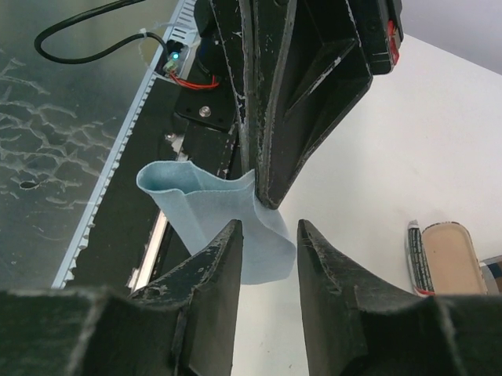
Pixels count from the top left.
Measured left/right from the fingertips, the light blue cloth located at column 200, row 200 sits 2.7 centimeters to the left.
